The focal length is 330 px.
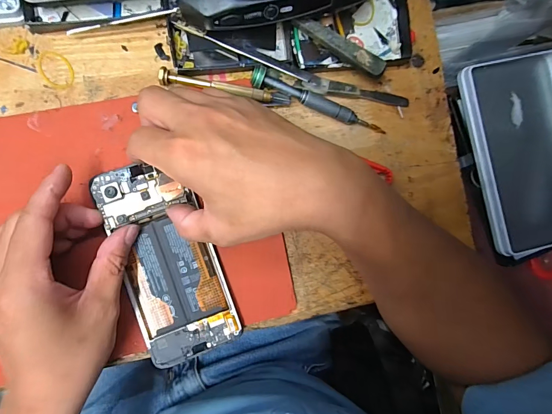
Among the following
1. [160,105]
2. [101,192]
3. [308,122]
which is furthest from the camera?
[308,122]

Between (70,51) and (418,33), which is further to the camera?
(418,33)

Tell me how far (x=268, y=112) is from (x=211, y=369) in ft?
1.070

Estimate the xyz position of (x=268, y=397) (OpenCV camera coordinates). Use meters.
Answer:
(-0.008, 0.183, 0.317)

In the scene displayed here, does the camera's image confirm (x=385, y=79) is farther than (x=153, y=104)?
Yes

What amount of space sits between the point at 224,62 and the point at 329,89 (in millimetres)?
92

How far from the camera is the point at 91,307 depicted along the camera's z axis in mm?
213

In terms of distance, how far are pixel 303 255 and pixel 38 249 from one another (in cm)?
19.5

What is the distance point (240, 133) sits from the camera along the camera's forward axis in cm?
19.6

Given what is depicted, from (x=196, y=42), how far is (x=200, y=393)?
1.224 ft

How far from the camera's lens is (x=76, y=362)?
7.92 inches

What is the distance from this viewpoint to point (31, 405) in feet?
0.634

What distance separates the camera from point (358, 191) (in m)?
0.198

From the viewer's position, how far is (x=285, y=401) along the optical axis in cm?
30.0

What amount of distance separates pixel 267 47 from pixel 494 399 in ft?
1.056

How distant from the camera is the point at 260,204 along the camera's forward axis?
0.194 metres

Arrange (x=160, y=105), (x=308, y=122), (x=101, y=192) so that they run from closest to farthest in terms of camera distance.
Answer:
(x=160, y=105) → (x=101, y=192) → (x=308, y=122)

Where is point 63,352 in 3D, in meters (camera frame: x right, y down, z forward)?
(-0.130, 0.089, 0.196)

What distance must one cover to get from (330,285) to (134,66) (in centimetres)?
25.1

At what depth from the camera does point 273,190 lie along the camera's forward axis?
0.190 metres

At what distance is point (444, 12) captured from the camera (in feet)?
1.359

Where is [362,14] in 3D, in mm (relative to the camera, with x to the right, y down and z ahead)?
(77, -172, 299)

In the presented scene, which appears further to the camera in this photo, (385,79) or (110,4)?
(385,79)
